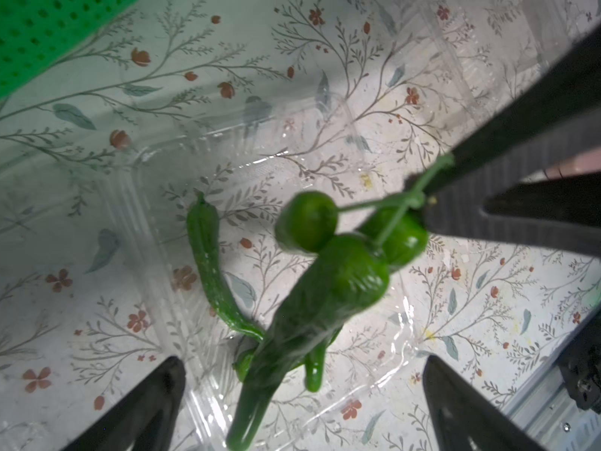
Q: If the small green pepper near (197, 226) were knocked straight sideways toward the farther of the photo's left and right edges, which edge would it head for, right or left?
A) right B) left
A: A
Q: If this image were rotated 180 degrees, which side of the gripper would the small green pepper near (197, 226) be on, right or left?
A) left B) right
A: B
